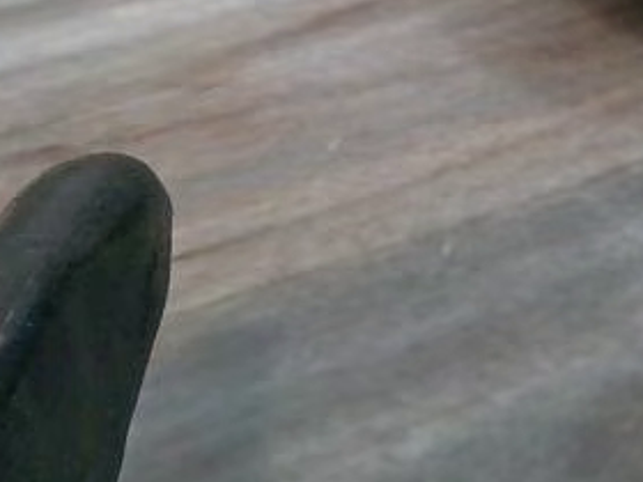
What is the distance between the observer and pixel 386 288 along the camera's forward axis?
5.10 inches

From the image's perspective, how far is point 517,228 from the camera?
0.450 feet

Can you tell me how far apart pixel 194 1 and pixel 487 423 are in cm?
13.9

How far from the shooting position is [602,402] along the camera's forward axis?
0.361 ft

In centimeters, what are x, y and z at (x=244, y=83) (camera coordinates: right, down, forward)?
(-1.5, -3.1, 18.1)

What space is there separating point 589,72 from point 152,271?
10.6cm

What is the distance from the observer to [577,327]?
12.0cm

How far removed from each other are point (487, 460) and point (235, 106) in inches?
3.57

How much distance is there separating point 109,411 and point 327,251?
5.5cm

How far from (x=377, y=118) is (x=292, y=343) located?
5.6 cm

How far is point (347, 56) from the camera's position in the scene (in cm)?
18.6

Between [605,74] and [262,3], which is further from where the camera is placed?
[262,3]

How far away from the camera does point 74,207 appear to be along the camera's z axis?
8.4cm

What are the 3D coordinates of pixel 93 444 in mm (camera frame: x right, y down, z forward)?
(-19, 17, 84)

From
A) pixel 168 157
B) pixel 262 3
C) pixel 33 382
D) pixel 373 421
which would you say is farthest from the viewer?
pixel 262 3

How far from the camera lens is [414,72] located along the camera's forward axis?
0.178 m

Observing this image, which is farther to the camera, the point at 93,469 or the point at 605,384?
the point at 605,384

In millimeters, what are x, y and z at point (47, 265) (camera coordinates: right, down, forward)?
(-21, 2, 75)

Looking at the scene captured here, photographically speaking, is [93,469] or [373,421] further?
[373,421]

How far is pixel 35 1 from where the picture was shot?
22.3 centimetres

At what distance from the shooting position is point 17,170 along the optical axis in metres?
0.164

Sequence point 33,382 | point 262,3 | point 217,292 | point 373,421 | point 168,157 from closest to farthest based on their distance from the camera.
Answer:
point 33,382 < point 373,421 < point 217,292 < point 168,157 < point 262,3

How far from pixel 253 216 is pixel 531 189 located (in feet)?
0.142
